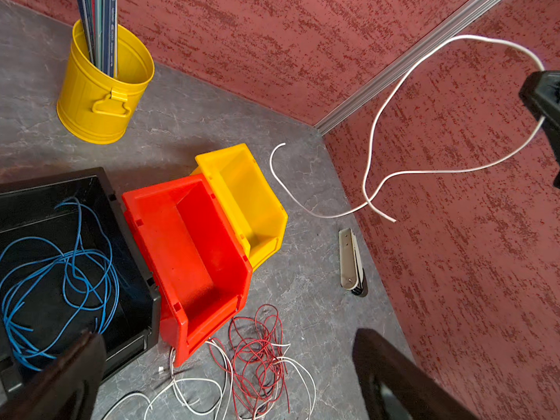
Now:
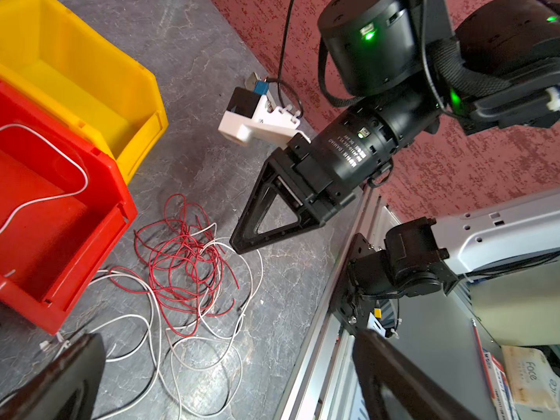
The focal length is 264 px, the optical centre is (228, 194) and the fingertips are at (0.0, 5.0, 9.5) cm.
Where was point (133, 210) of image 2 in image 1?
[243, 303]
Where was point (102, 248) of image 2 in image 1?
[219, 320]
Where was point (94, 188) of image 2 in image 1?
[226, 275]
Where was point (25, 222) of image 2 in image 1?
[177, 278]
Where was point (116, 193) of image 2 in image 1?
[242, 288]
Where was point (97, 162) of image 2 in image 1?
[242, 264]
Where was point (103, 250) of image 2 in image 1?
[220, 322]
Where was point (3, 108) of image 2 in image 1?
[207, 211]
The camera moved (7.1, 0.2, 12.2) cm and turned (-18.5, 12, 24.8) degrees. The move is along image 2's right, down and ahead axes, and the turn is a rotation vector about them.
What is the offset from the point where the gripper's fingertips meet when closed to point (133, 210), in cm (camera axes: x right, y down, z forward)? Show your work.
Match in image 1: (243, 303)
Lens distortion: small
Without the rotation = (243, 303) rotated by (18.5, -12, -24.8) degrees = (213, 211)
Shift in x = 213 - 133 = 80 px
Pixels from centre = 213 - 228 = -15 px
Depth = (focal length × move right - pixels from centre × move ahead) / shift = (264 × 7.1 - (-15) × 12.2) / 80 = (1874.4 - (-183)) / 80 = 2057.4 / 80 = 25.7 cm
Right of the camera ≈ -9.3 cm
Down from the camera ≈ 1.4 cm
Offset = (right, down, depth) - fingertips = (-9.3, 1.4, 25.7) - (0.0, 5.0, 9.5) = (-9.3, -3.6, 16.2) cm
Between the fingers? no
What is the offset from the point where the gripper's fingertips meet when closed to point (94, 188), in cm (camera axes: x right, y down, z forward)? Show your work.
Match in image 1: (226, 275)
Lens distortion: small
Without the rotation = (226, 275) rotated by (18.5, -12, -24.8) degrees = (188, 195)
Shift in x = 188 - 94 = 94 px
Pixels from centre = 188 - 228 = -40 px
Depth = (focal length × move right - pixels from centre × move ahead) / shift = (264 × 7.1 - (-40) × 12.2) / 94 = (1874.4 - (-488)) / 94 = 2362.4 / 94 = 25.1 cm
Right of the camera = (x - centre x) × depth / focal length = (94 - 228) × 25.1 / 264 = -12.7 cm
Down from the camera = (y - centre y) × depth / focal length = (188 - 194) × 25.1 / 264 = -0.6 cm
Offset = (right, down, depth) - fingertips = (-12.7, -0.6, 25.1) - (0.0, 5.0, 9.5) = (-12.7, -5.6, 15.6) cm
Between the fingers? no
